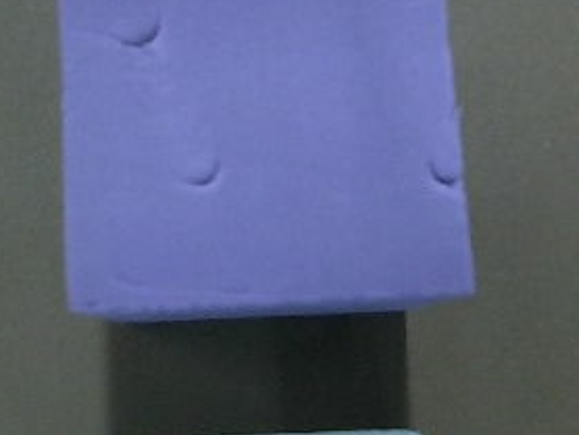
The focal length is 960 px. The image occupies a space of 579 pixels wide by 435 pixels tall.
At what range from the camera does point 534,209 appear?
0.680 feet

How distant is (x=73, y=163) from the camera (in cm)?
14.0

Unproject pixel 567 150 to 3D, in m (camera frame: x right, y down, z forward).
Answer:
(0.058, -0.014, 0.209)

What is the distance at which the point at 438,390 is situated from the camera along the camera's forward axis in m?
0.201

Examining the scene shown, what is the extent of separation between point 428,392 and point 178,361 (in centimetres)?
5.2

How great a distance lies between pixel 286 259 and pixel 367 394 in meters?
0.068

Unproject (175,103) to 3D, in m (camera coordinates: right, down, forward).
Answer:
(-0.017, -0.017, 0.142)

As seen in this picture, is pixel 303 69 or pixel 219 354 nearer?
pixel 303 69

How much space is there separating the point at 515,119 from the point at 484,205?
20 millimetres

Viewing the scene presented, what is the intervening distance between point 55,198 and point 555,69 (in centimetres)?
11.0

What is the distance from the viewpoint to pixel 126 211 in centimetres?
14.0

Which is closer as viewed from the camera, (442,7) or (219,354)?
(442,7)

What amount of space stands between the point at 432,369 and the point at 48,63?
104 millimetres

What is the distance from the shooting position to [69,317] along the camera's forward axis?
0.647 feet

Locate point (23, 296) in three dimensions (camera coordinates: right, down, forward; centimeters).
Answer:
(-5.6, 1.7, 19.7)

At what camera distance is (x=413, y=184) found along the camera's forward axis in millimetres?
143

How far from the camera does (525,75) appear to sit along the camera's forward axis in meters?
0.211

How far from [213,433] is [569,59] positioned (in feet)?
0.359

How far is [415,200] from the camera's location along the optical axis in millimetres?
143

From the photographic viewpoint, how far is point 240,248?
0.460ft
